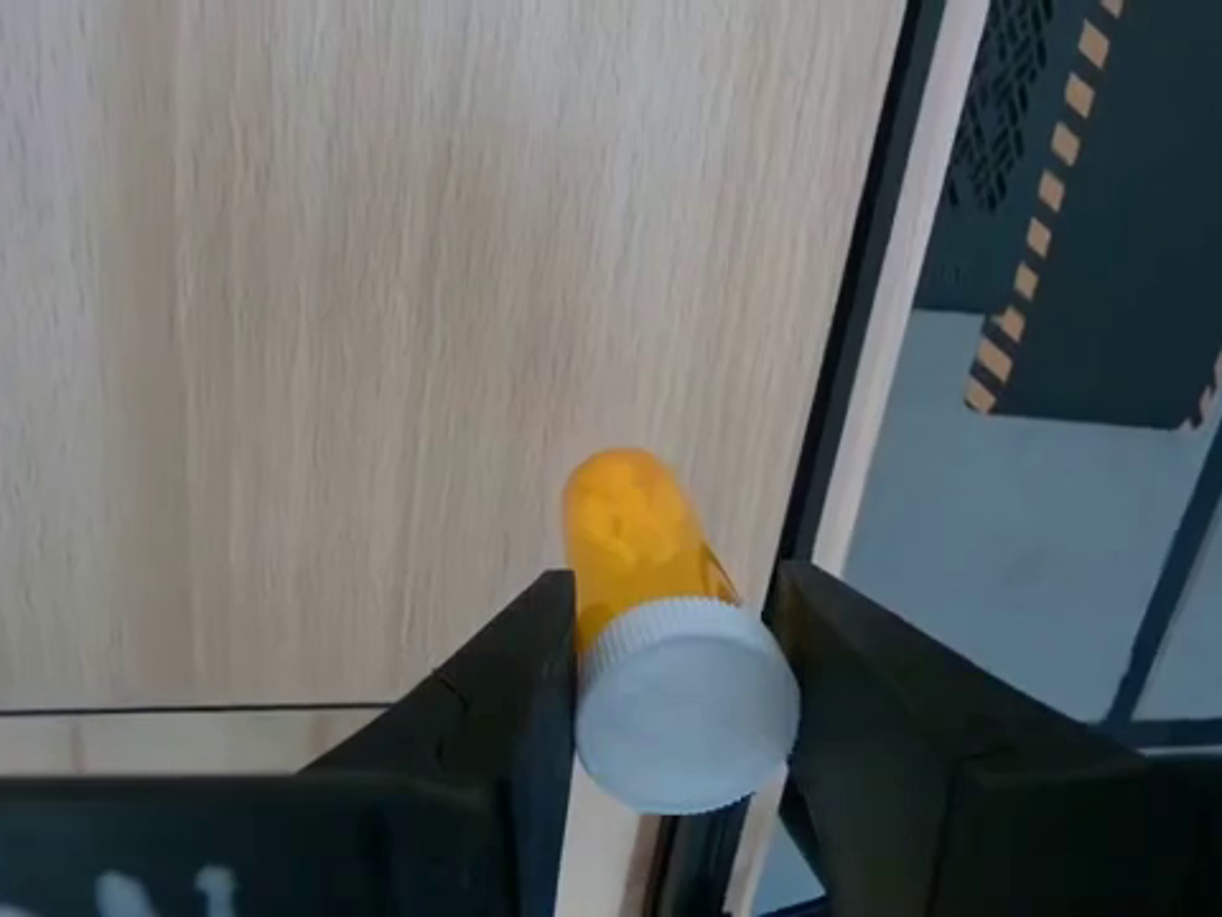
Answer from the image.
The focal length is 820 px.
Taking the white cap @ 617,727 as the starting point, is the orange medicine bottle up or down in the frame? up
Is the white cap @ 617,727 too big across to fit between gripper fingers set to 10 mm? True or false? true
